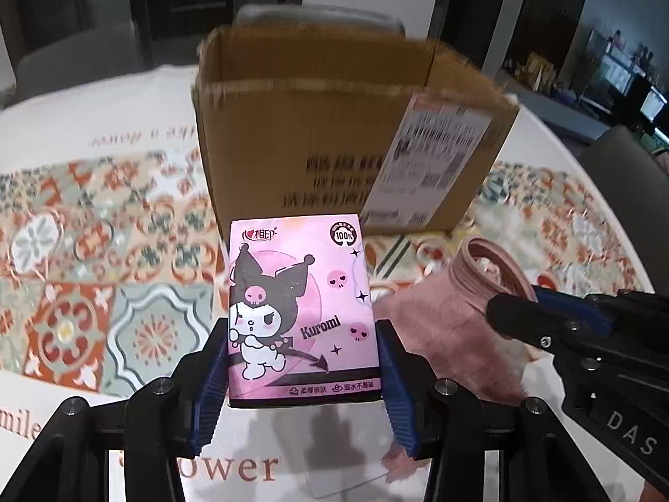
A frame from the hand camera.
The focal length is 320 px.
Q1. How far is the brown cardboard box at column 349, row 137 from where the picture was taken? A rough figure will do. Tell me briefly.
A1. Maybe 0.19 metres.

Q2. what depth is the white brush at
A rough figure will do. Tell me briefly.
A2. The camera can't see the white brush from here.

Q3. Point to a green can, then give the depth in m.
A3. There isn't a green can in this view.

